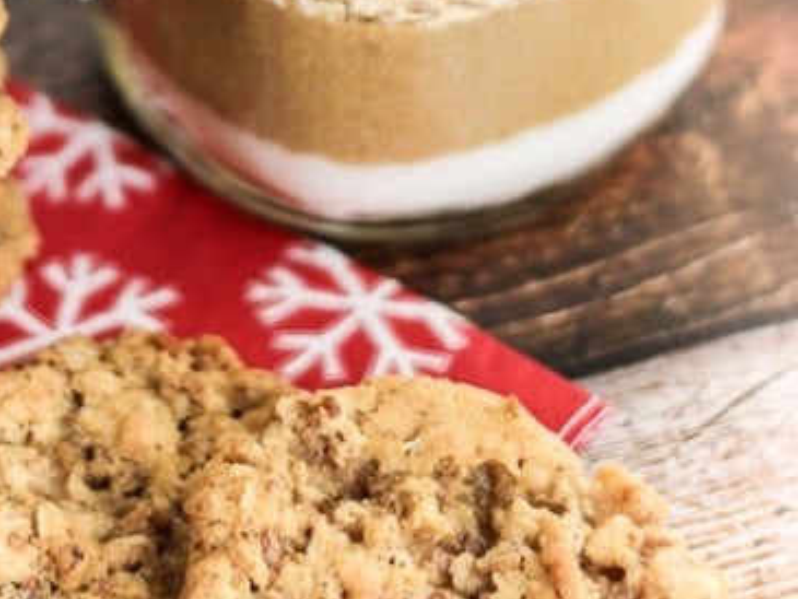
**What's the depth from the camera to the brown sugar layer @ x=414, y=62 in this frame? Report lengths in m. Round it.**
Approx. 0.51 meters.

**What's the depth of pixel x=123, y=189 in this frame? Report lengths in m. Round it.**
Approx. 0.55 meters.

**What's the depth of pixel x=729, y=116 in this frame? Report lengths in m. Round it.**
Approx. 0.57 meters.

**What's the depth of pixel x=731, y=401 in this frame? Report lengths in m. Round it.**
Approx. 0.52 meters.

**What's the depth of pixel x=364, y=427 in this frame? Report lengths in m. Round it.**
Approx. 0.48 meters.

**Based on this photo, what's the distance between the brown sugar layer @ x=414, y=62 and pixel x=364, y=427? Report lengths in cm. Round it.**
Approx. 6 centimeters.

